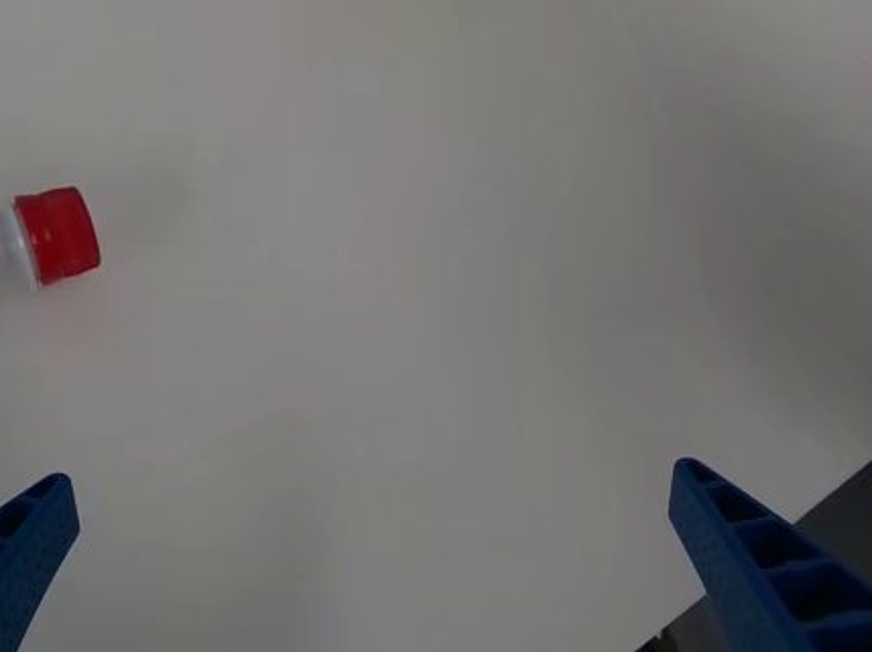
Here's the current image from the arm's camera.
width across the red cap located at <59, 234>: 2.0 cm.
